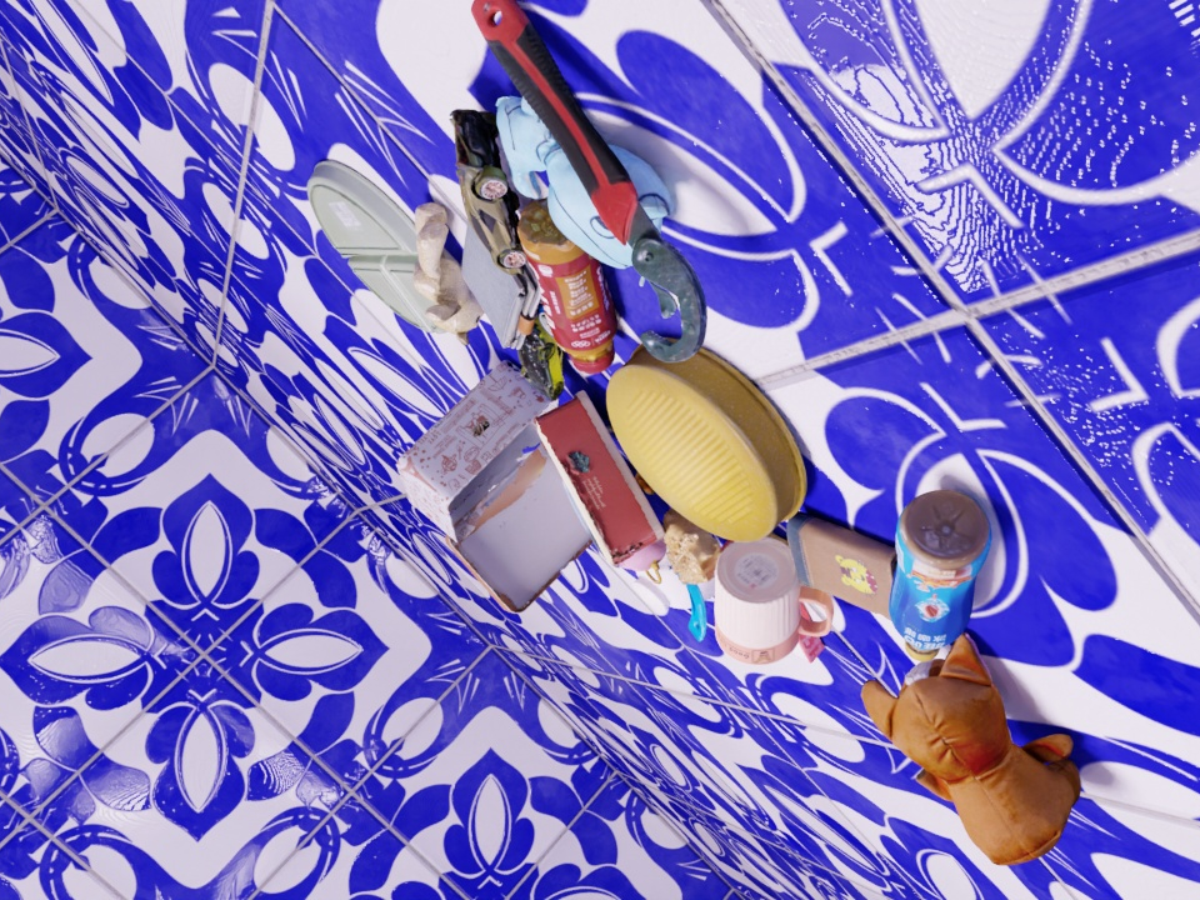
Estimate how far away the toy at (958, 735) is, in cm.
99.8
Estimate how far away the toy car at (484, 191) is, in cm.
89.9
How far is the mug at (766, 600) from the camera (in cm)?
108.6
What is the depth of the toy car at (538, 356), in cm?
113.4
